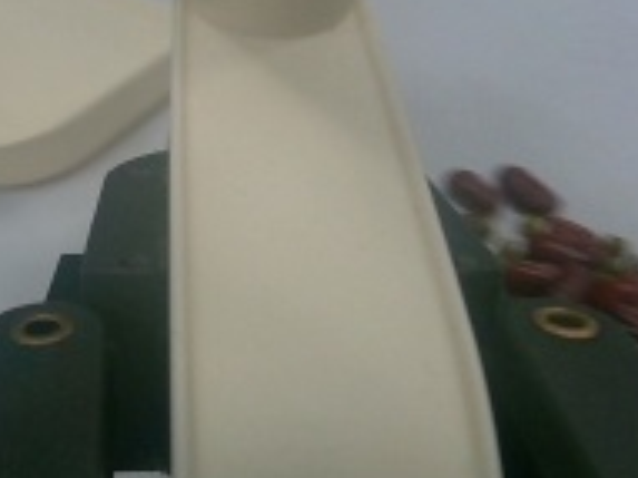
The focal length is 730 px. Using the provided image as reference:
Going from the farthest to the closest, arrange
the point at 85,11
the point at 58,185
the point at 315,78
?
the point at 85,11 → the point at 58,185 → the point at 315,78

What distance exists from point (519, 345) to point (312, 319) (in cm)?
2.1

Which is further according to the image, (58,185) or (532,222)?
(58,185)

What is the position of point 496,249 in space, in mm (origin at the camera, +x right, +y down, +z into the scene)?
(40, 2, 178)

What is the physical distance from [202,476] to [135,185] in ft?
0.164

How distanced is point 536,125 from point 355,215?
0.456 ft

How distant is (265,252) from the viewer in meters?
0.078

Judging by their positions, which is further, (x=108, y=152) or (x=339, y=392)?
(x=108, y=152)

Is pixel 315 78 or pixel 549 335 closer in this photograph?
pixel 549 335

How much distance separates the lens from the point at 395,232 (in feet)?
0.269

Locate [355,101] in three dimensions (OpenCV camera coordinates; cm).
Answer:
(0.4, -1.8, 9.6)

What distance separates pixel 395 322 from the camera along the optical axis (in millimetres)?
75

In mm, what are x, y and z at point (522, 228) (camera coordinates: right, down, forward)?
(47, -3, 182)

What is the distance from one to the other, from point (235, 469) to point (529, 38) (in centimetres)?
20.3

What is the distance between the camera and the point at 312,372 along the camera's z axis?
0.230 feet

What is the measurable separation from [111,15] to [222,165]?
0.199m

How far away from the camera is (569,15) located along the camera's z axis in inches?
9.50

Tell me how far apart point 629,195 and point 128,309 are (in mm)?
146

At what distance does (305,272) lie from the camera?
77 millimetres

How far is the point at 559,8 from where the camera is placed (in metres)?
0.243

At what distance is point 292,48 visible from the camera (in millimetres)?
102

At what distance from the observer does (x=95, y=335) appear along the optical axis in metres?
0.072

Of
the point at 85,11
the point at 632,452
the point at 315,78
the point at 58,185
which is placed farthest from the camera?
the point at 85,11
